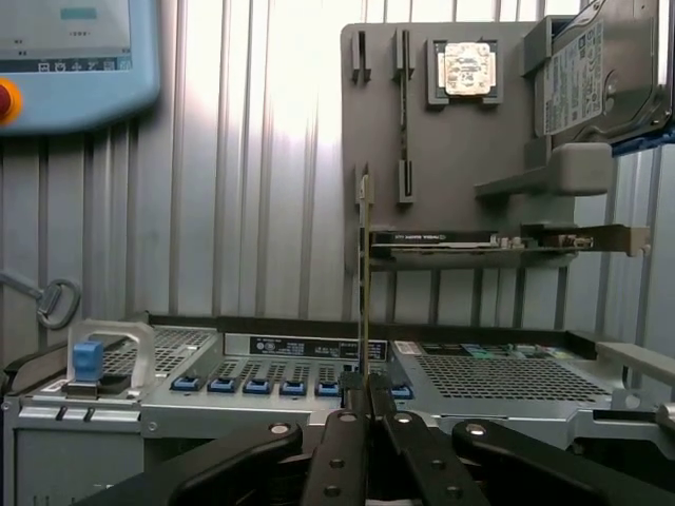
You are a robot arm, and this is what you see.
Q: how wide the square silver processor chip at (469, 71) is?
A: 4.5 cm
Q: So how far away from us is the hard drive in this picture?
A: 26.9 cm
Q: From this vantage point, how far off is the square silver processor chip at (469, 71)?
A: 34.9 cm
